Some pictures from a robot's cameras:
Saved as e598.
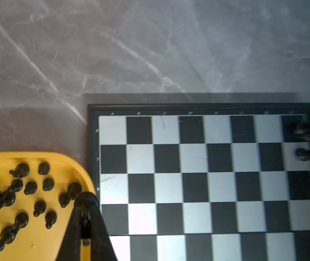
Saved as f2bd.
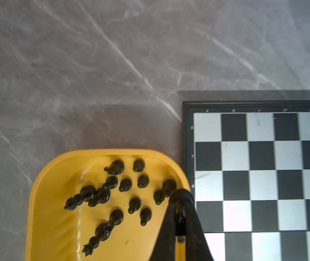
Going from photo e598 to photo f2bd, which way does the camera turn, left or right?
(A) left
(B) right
A
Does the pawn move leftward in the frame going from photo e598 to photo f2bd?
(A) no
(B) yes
A
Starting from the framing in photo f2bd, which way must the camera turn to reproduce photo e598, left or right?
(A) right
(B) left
A
